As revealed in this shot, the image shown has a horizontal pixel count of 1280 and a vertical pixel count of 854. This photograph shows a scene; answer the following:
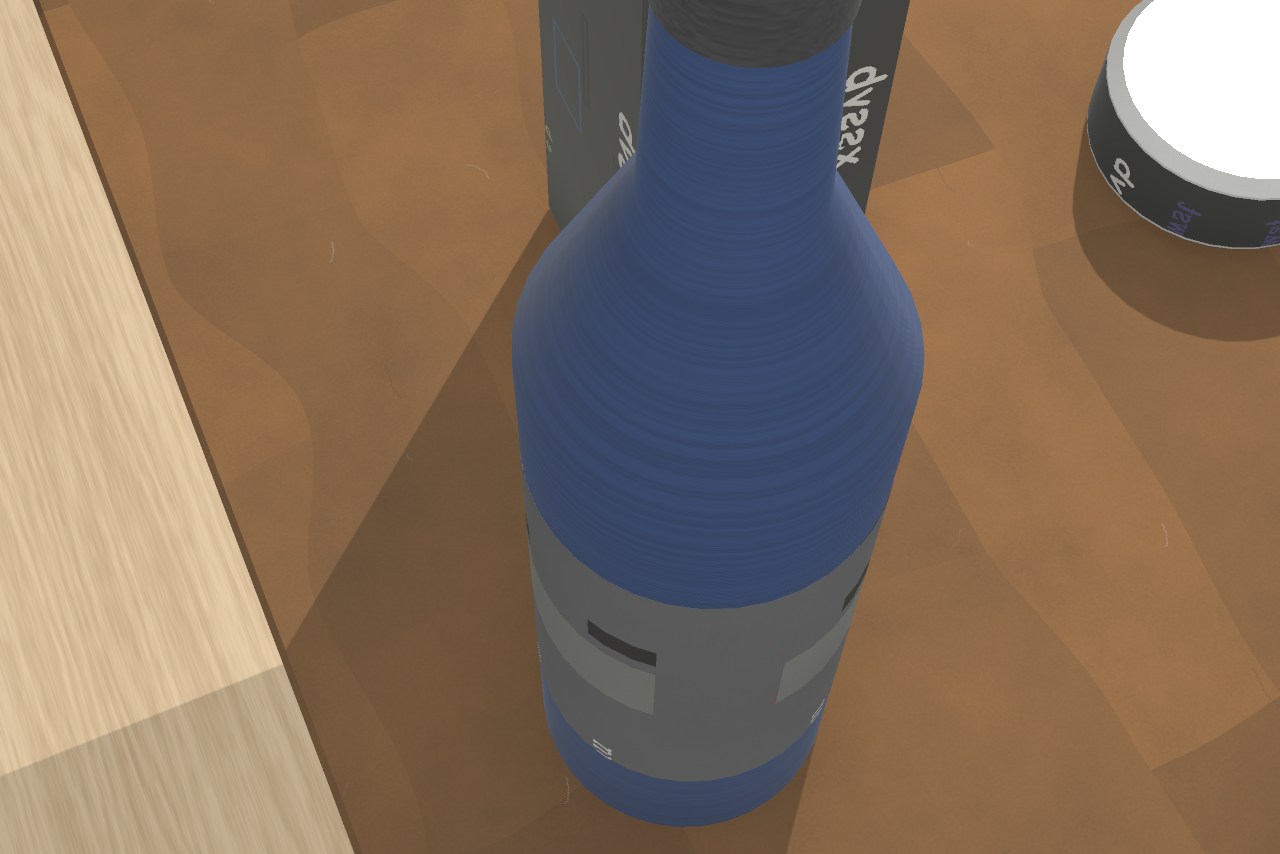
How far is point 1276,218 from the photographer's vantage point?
1.833 feet

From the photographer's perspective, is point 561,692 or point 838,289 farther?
point 561,692

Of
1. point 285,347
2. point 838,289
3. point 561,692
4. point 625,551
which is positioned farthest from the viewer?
point 285,347

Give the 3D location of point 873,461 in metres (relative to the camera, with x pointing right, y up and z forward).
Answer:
(0.041, -0.006, 0.330)

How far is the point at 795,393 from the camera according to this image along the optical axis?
310 mm

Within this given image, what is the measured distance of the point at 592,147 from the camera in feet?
1.630

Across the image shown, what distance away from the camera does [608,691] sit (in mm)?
415

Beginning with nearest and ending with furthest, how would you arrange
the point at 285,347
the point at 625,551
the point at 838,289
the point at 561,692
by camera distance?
the point at 838,289 → the point at 625,551 → the point at 561,692 → the point at 285,347

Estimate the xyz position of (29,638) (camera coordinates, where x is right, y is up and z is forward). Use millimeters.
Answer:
(-391, -136, 1198)

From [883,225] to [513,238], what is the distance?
0.115m

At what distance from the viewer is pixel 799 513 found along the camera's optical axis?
0.327 m

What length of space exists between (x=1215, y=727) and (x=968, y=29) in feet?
0.802

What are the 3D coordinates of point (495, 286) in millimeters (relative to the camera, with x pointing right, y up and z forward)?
(-44, 43, 568)

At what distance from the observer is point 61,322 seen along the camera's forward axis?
4.292 feet

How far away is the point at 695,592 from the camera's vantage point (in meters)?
0.351

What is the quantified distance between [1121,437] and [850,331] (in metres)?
0.259

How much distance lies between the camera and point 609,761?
0.459 metres

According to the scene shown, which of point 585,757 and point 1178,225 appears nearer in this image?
point 585,757

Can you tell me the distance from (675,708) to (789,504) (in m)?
0.099

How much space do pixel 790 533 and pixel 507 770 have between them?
19.0 centimetres

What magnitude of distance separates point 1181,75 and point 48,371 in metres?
0.926

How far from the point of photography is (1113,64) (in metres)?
0.569

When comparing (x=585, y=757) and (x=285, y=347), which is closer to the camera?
(x=585, y=757)
